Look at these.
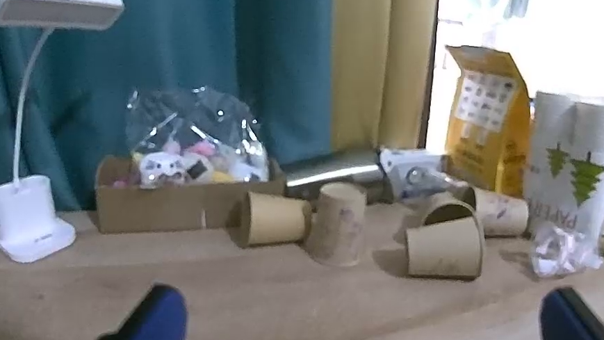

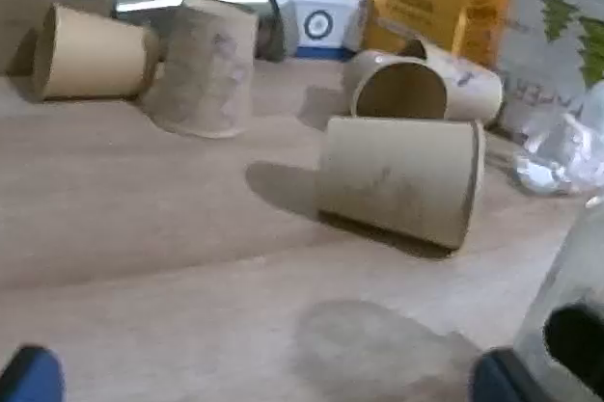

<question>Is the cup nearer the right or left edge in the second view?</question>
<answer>right</answer>
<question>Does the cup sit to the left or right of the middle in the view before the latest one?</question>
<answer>right</answer>
